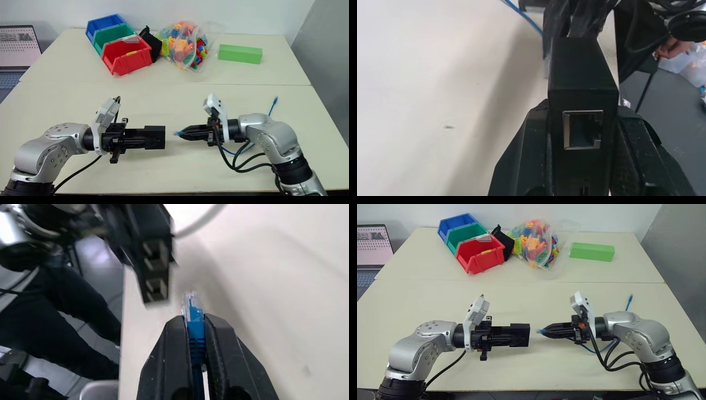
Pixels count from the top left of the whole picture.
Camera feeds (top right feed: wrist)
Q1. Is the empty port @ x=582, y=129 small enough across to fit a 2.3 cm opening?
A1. yes

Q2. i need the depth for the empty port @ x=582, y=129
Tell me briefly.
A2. The empty port @ x=582, y=129 sits about 7.3 cm away.

